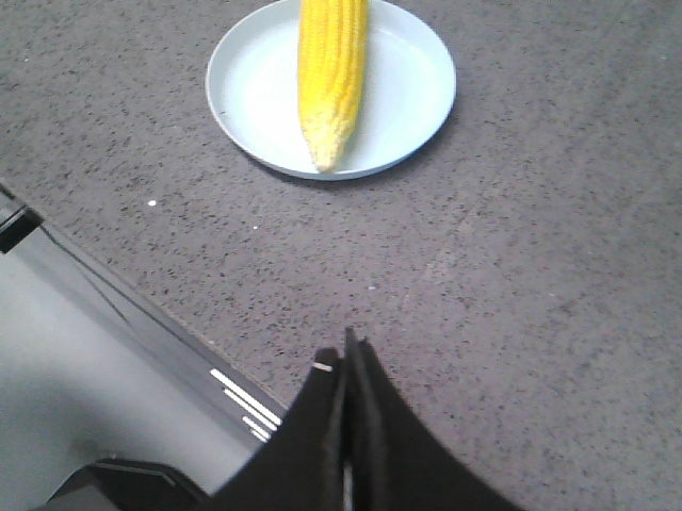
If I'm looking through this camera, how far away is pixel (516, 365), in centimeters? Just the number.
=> 30.8
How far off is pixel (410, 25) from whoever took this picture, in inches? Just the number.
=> 16.8
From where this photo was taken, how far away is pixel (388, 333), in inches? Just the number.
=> 12.4
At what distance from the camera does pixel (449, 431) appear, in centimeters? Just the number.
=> 28.9
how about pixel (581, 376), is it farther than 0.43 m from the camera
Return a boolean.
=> false
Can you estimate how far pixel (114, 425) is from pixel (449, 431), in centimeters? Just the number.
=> 95.5
